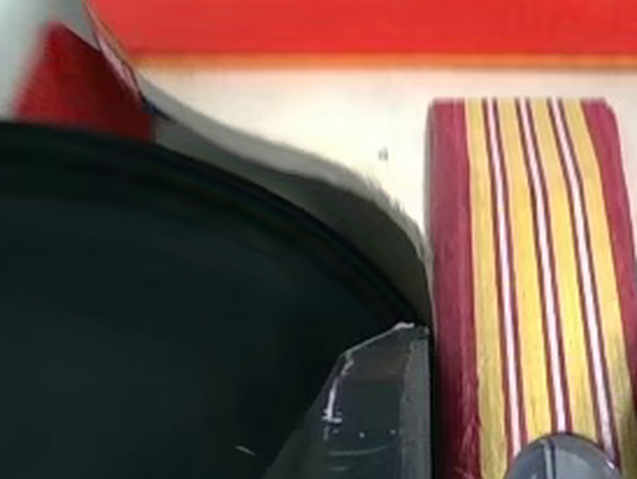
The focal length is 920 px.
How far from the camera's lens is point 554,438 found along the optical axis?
84 millimetres

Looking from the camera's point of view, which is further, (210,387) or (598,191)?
(210,387)

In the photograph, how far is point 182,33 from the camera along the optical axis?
0.136m

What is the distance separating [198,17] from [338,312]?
5.1cm

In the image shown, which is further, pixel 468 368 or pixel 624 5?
pixel 624 5

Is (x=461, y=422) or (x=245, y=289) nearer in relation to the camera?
(x=461, y=422)

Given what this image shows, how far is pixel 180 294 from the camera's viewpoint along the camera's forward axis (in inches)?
6.05

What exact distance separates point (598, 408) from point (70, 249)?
9.9 cm

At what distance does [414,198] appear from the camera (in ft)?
0.389

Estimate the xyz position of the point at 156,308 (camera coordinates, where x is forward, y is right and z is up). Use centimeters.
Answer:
(15.3, -2.5, -1.1)

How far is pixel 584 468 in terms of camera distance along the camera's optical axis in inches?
3.23

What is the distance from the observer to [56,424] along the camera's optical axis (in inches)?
5.65

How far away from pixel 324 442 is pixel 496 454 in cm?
2.1

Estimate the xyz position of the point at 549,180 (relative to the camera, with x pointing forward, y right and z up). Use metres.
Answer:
(0.107, 0.028, 0.007)

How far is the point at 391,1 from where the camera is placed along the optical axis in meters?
0.134

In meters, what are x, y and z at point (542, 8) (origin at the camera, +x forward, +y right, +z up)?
(0.131, 0.033, 0.034)

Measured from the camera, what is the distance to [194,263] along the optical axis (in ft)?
0.512

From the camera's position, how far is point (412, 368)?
86 mm

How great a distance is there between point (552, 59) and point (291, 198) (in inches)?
2.17

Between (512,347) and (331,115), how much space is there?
1.94 inches

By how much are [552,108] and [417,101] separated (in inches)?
0.78
